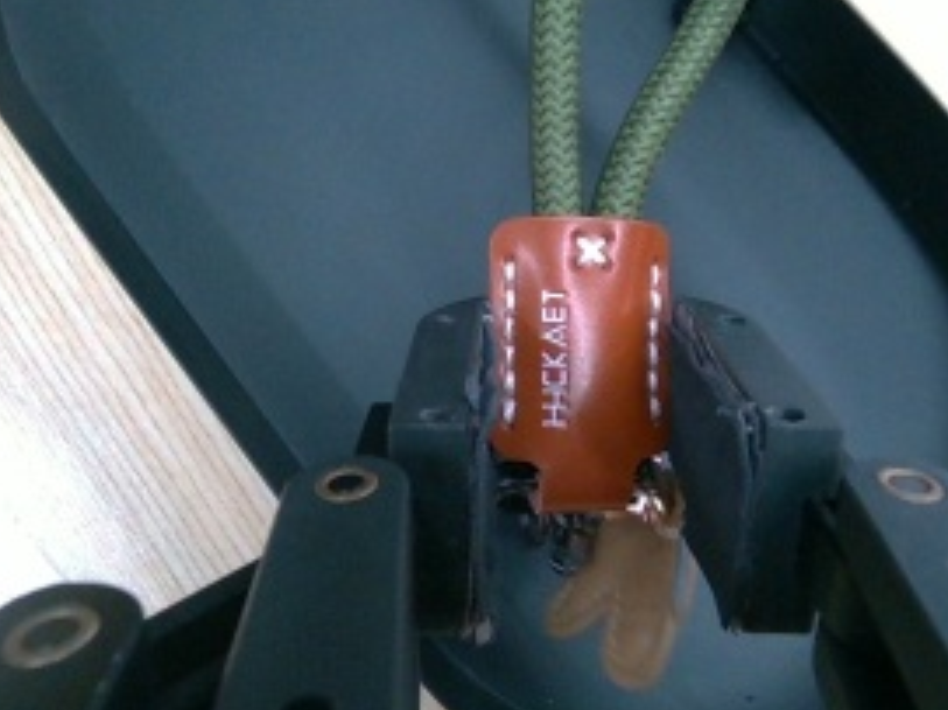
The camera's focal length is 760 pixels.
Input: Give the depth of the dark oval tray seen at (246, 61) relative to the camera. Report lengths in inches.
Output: approximately 7.2 in
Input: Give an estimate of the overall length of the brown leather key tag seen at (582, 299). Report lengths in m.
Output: approximately 0.033 m
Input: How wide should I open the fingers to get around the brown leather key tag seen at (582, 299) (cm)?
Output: approximately 2.0 cm
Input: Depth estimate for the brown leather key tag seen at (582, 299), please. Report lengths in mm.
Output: approximately 86 mm
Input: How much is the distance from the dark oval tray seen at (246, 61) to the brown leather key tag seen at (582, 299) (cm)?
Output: approximately 13.6 cm
